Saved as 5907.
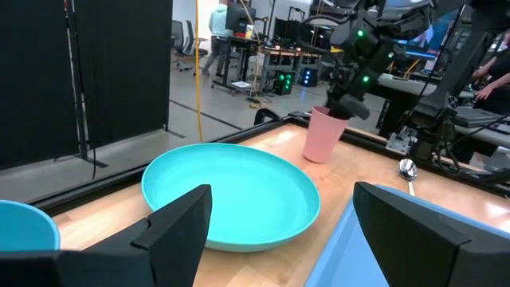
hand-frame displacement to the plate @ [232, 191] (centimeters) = 5.0 left, 15.0 down and 26.1 forward
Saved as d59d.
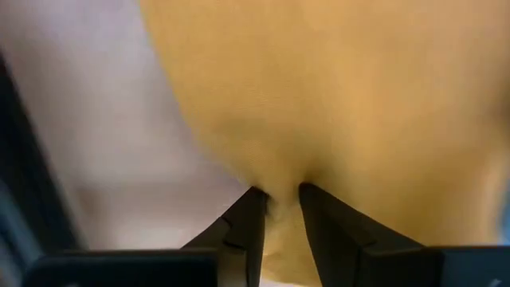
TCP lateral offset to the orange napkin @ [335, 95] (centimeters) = 1.9 right
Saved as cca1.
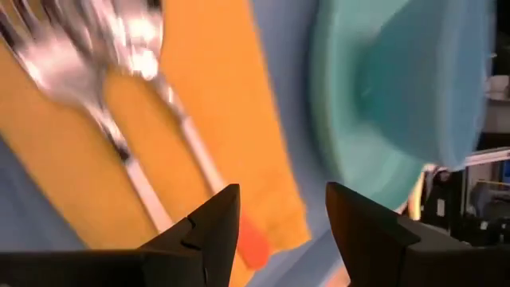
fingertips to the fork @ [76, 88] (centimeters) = 8.1 left, 4.3 up and 0.5 forward
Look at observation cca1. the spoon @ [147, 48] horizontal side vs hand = left
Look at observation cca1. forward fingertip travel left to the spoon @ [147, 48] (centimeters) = 2.7
